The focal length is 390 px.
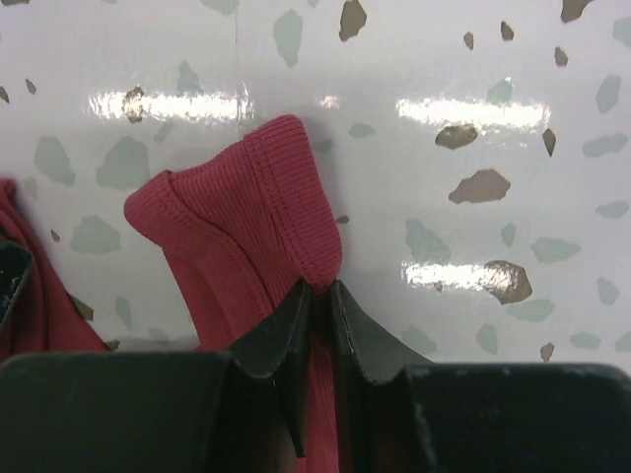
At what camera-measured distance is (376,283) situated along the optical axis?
0.151 metres

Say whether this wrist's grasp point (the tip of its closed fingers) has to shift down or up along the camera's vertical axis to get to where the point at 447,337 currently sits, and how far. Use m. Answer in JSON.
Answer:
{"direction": "down", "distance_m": 0.020}

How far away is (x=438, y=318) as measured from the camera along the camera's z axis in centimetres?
15.3

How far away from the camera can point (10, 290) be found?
5.32 inches

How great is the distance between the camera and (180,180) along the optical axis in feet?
0.431

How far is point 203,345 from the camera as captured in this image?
15.8 cm

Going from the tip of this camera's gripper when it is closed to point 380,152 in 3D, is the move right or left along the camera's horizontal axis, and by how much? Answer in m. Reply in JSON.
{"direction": "right", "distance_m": 0.021}

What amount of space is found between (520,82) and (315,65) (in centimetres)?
6.8

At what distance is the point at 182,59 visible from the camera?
134 millimetres

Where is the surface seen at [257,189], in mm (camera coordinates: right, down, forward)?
(-22, -18, 129)

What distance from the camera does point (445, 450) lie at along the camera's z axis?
0.096 ft

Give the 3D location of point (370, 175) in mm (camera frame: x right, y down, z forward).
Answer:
(17, -24, 140)

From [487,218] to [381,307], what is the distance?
2.06 inches

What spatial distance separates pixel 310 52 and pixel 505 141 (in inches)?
2.89

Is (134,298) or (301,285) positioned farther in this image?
(134,298)

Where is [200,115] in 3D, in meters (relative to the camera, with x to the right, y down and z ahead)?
(-0.044, -0.045, 0.138)

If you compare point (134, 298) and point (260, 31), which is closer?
point (260, 31)

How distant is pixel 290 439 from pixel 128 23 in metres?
0.141

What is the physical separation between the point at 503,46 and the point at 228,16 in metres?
0.092

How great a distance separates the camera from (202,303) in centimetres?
15.2

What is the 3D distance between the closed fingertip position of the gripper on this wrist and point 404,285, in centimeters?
3.3

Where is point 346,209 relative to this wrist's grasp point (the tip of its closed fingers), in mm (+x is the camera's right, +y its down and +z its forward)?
(10, -30, -5)

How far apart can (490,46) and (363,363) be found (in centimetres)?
11.2

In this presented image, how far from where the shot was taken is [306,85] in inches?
5.24
